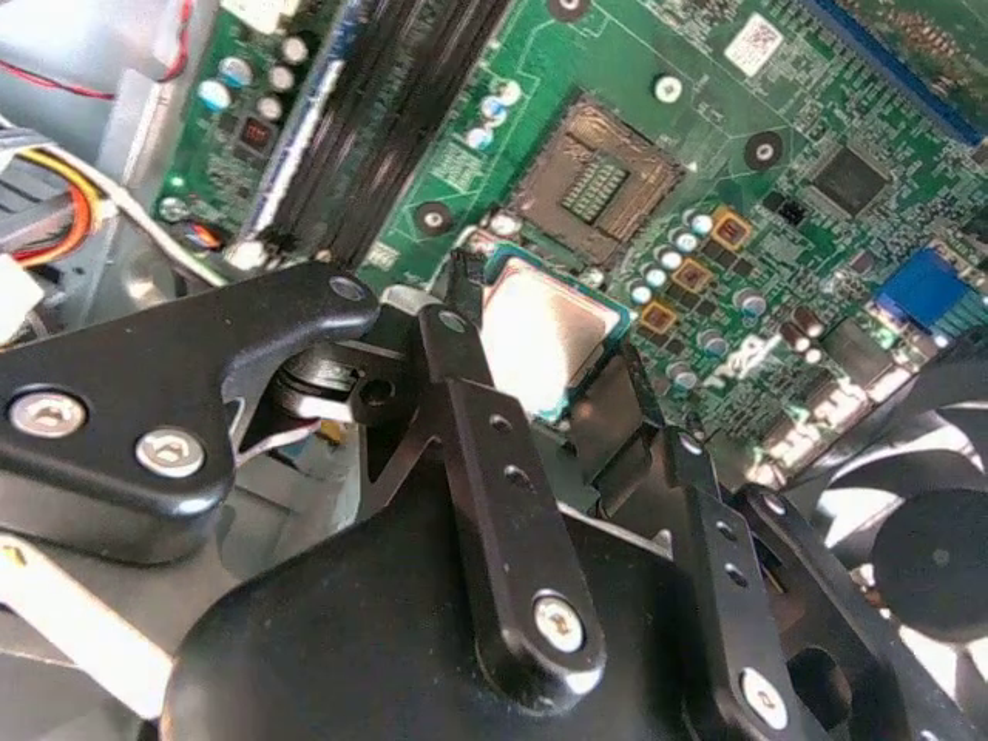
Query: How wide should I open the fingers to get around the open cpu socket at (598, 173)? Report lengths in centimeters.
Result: ~4.0 cm
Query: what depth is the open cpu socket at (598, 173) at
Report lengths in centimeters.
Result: ~19.1 cm
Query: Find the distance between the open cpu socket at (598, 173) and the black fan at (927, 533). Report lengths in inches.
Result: ~5.2 in
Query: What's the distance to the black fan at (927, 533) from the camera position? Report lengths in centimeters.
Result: ~14.7 cm
